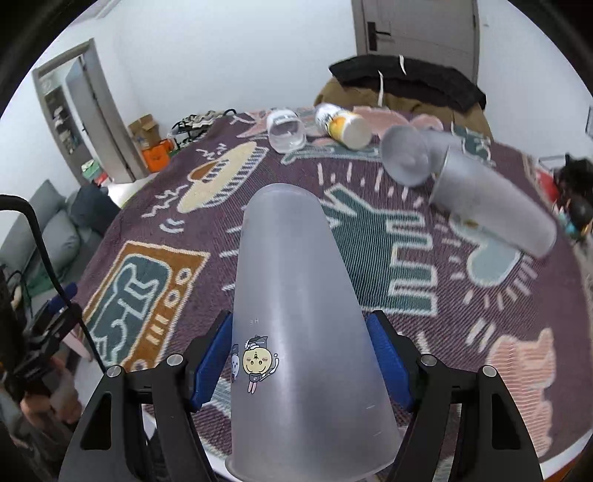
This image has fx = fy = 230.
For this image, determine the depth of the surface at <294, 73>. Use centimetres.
130.6 cm.
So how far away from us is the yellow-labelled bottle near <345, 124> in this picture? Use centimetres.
32.8 cm.
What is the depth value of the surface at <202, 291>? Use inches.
8.9 in.
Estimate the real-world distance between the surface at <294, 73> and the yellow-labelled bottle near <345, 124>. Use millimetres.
1506 mm.
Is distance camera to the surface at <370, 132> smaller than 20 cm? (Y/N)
N.
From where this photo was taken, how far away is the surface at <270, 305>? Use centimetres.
9.9 cm.
